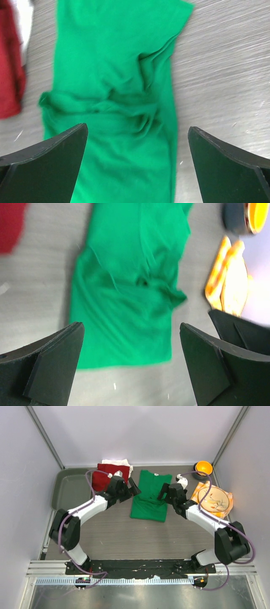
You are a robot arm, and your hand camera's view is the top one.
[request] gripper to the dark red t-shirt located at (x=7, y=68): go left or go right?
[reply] left
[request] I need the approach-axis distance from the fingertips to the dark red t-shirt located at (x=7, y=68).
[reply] approx. 0.174 m
